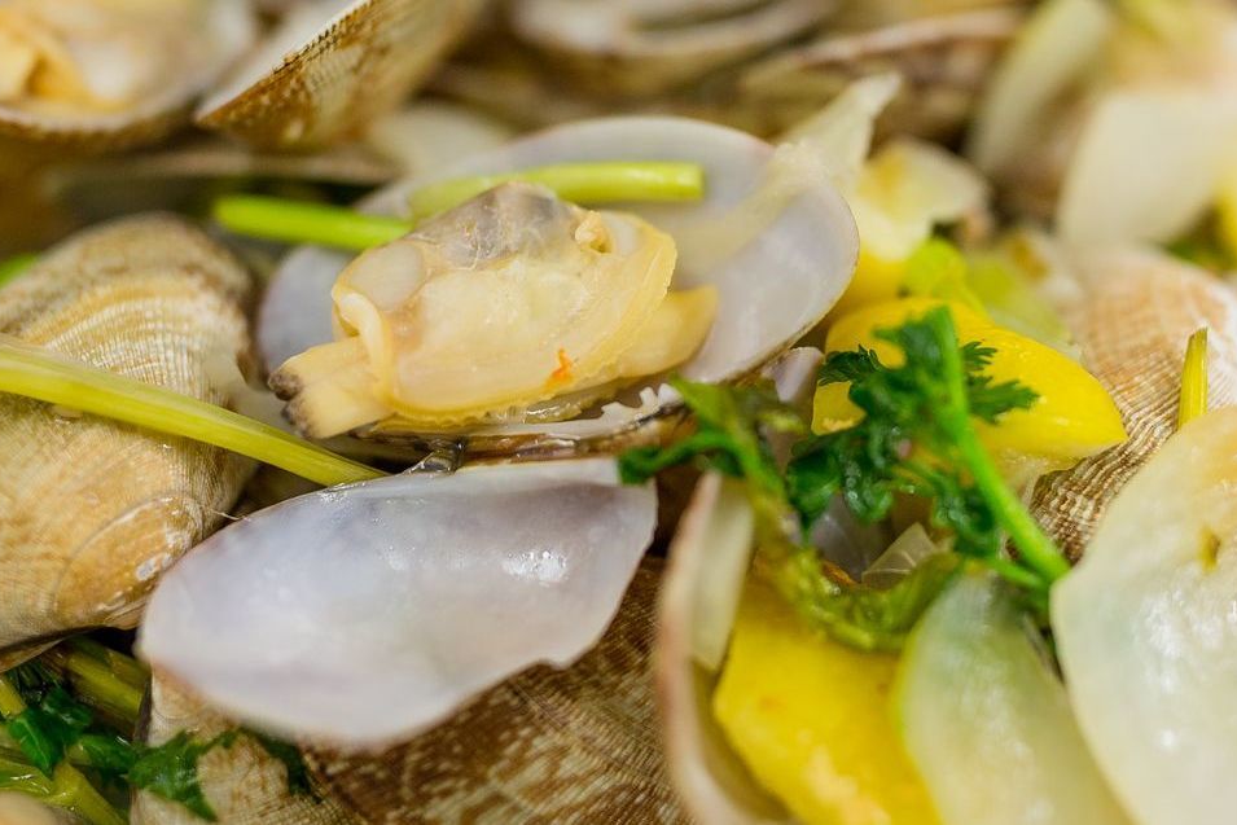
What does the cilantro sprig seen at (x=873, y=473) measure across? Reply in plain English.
Best guess: 2.9 centimeters.
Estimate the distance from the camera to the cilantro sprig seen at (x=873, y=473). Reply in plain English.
The camera is 11.5 centimeters from the cilantro sprig seen at (x=873, y=473).
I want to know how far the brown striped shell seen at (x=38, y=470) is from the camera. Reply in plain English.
About 12.2 centimeters.
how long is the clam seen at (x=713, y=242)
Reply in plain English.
Approximately 4.4 centimeters.
